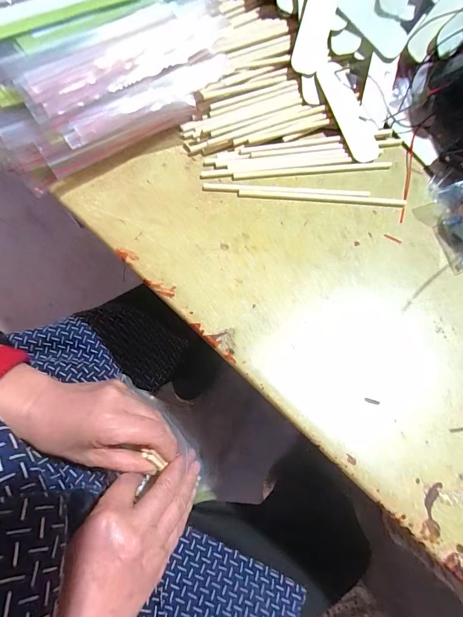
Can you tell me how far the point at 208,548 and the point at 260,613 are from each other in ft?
0.288

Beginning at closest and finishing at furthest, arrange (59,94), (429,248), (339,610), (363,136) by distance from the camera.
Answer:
1. (59,94)
2. (429,248)
3. (363,136)
4. (339,610)

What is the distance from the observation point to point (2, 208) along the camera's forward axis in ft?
3.777

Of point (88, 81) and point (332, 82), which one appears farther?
point (332, 82)

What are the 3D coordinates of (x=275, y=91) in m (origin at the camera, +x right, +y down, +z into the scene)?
(0.043, -0.215, 0.319)

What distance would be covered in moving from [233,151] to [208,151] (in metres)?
0.024

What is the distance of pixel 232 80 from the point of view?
307mm

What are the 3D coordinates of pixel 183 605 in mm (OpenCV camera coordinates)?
(-48, 301, 327)

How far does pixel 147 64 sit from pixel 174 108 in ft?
0.131

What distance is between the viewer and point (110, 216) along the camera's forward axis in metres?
0.284

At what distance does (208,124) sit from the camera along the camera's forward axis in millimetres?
310

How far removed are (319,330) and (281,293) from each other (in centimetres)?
4.3

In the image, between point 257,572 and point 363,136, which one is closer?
point 363,136

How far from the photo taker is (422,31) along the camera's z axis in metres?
0.294

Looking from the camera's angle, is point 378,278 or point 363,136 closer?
point 378,278

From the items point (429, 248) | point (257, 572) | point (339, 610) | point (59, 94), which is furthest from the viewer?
point (339, 610)

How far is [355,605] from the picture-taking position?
63.0 centimetres

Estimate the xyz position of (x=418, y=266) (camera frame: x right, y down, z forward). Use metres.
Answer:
(0.159, -0.036, 0.274)

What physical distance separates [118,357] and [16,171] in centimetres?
24.9

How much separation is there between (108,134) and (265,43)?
7.43 inches

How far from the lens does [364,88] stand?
315mm

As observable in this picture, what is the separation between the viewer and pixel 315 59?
1.041 feet

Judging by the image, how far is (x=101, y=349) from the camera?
0.422 metres
